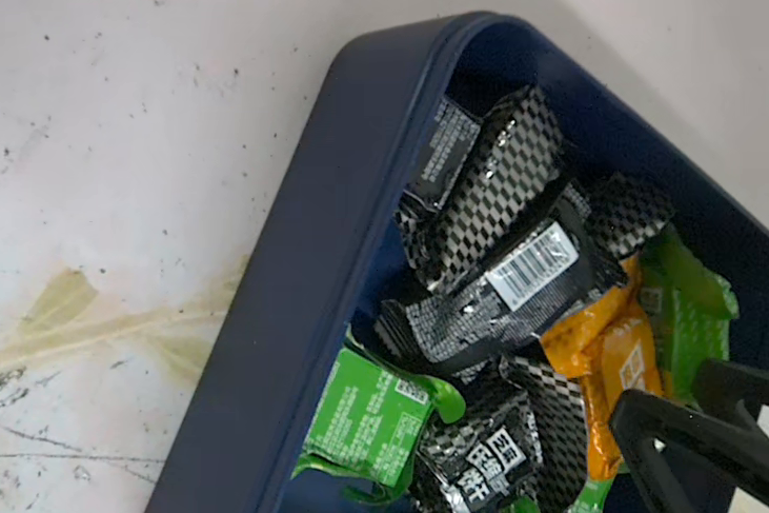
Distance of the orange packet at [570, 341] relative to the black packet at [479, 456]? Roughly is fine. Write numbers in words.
Five centimetres
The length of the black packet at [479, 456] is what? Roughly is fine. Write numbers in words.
Five centimetres
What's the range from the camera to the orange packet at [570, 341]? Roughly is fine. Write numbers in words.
Twenty-five centimetres
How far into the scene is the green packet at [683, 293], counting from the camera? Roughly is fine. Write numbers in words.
Twenty-six centimetres
